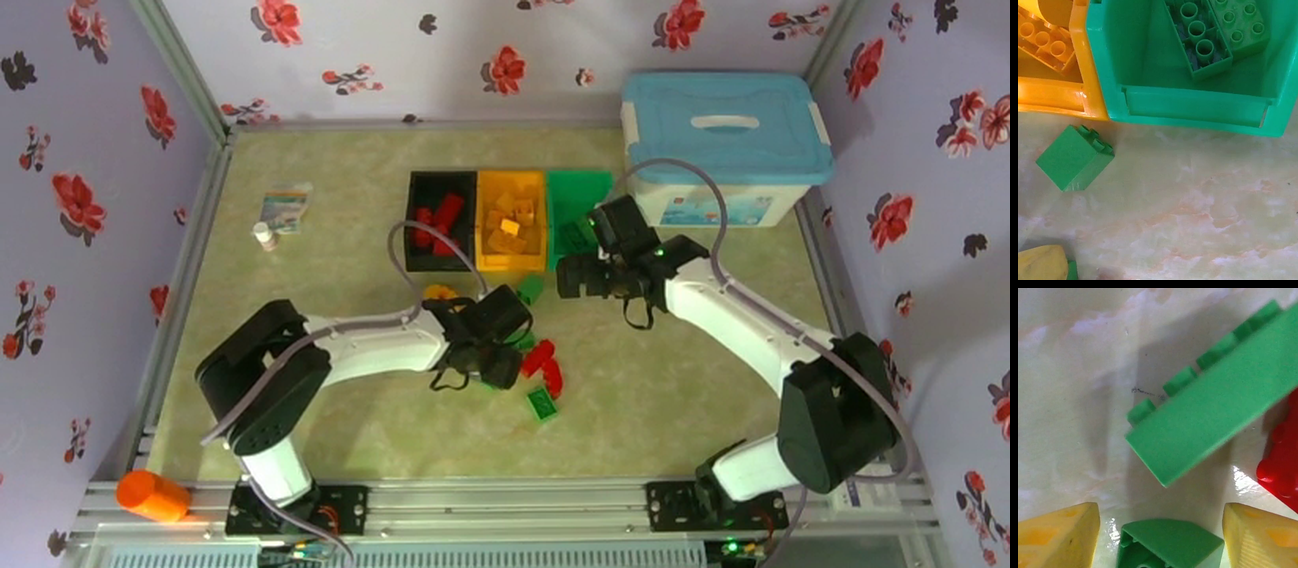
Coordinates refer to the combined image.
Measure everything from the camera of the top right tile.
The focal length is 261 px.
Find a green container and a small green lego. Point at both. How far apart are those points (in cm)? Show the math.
Green container: pixel (1201, 106), depth ~ 16.7 cm
Small green lego: pixel (1074, 156), depth ~ 18.5 cm
Offset in the image plane ~ 9.6 cm
Depth offset = 18.5 - 16.7 = 1.8 cm
Distance = sqrt(offset in the image plane**2 + depth offset**2) = sqrt(9.6**2 + 1.8**2) = 9.8 cm
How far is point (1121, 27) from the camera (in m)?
0.161
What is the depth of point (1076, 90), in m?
0.173
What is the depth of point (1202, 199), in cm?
20.4
